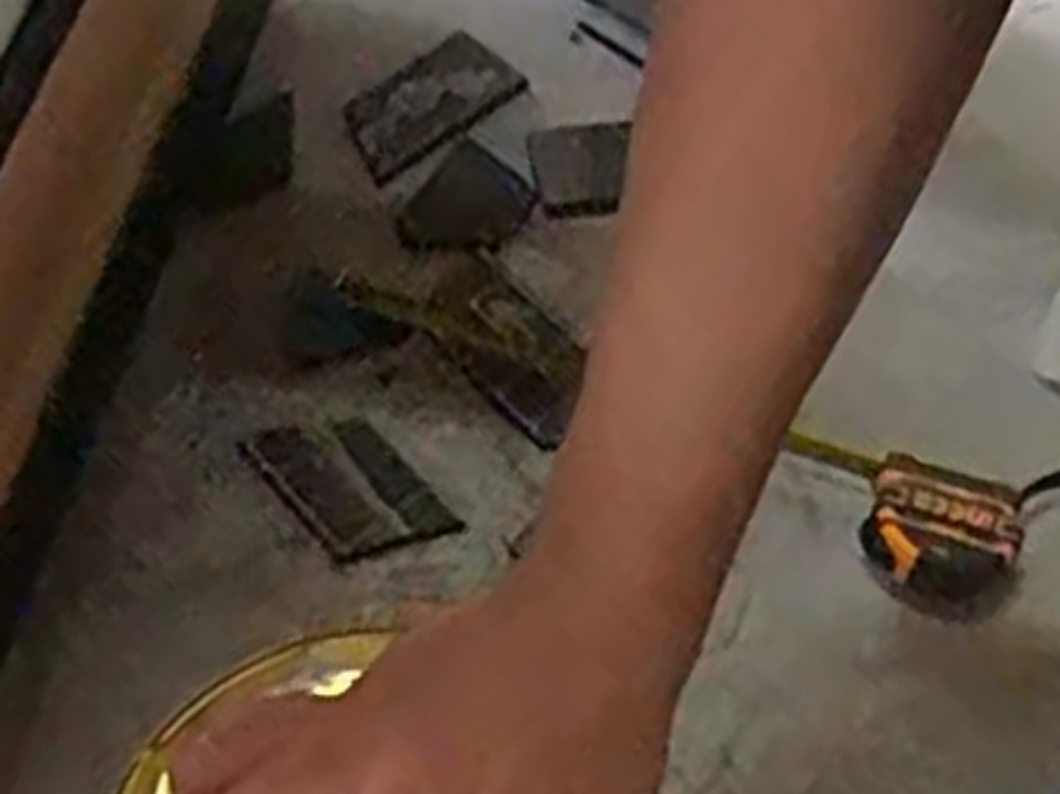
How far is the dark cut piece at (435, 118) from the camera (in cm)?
87.3
